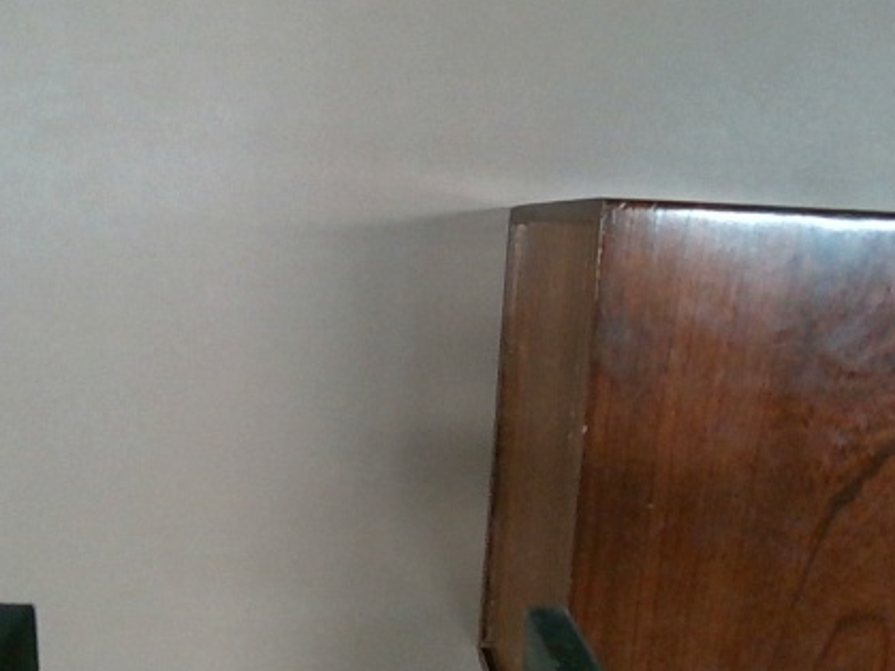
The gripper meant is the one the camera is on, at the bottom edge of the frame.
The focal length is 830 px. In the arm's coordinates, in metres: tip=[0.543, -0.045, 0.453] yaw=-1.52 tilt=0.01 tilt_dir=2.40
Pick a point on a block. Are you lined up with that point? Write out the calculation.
Block: at (748, 473)
Going straight down, the gripper lands at: (322, 363)
Gap right in the image ≈ 0.219 m
Gap up in the image ≈ -0.033 m
Image right, in the arm's axes = (cos(yaw), sin(yaw)) = (cos(-1.52), sin(-1.52)) = (0.051, -0.999)
Image up, in the arm's axes = (-sin(yaw), cos(yaw)) = (0.999, 0.051)
Move = gap right * image right + gap up * image up = 0.219 * (0.051, -0.999) + (-0.033) * (0.999, 0.051) = (-0.022, -0.220) m
Target = tip + move = (0.543, -0.045) + (-0.022, -0.220) = (0.521, -0.265) m
Length of the move = sqrt((-0.022)^2 + (-0.220)^2) = 0.221 m
Lined up (within 0.02 m)? 0.221 >= 0.02, so no
